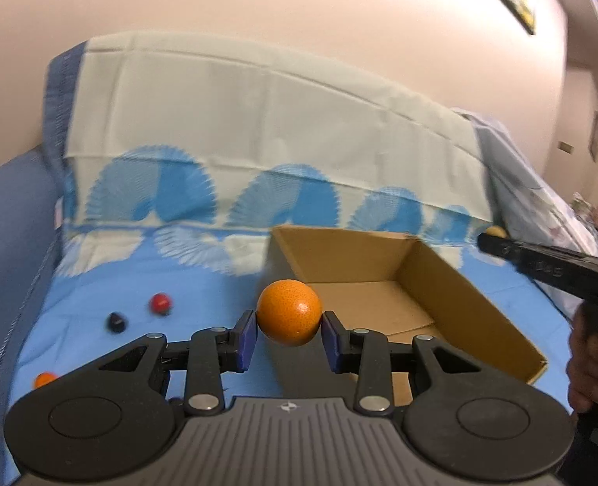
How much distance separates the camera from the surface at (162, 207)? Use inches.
21.1 in or so.

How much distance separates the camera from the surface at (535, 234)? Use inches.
32.7 in or so.

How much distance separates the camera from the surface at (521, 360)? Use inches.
11.5 in or so.

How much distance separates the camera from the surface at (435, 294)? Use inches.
18.4 in or so.

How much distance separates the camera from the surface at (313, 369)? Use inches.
10.4 in or so.

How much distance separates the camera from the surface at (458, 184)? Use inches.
34.3 in or so.

